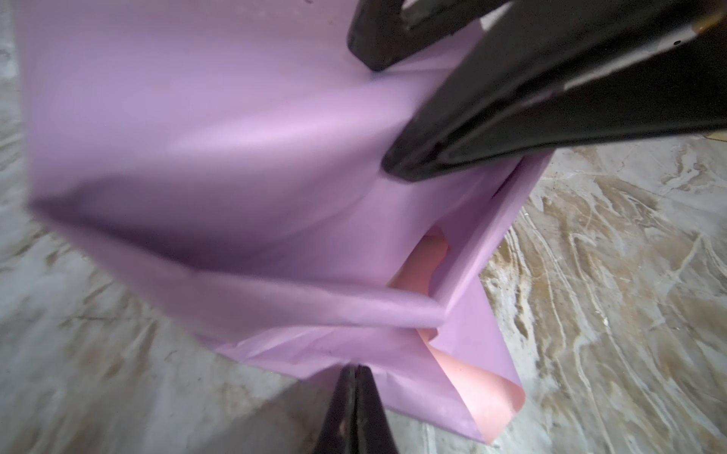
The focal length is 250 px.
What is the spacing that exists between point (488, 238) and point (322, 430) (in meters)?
0.076

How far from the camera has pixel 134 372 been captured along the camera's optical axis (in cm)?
9.2

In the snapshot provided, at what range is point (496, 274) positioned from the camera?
13.5 centimetres

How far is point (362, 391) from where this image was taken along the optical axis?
7.9 cm

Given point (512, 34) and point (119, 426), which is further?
point (119, 426)

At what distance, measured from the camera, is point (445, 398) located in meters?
0.099

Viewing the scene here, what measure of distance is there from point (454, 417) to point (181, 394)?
3.97 inches

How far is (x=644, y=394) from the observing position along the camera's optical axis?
114mm

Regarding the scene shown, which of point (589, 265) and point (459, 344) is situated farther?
point (589, 265)

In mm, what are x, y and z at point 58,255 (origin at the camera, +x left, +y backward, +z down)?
(129, -109, 6)

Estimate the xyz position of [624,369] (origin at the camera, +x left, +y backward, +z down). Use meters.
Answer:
(-0.126, -0.119, 0.056)

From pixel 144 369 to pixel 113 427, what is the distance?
17 millimetres

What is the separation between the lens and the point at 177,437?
3.32 inches

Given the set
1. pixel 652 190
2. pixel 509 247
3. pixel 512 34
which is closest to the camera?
pixel 512 34

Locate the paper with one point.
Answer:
[236,157]

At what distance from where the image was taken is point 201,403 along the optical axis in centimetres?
9.0

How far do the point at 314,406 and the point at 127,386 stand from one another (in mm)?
66

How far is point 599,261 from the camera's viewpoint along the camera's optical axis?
150mm
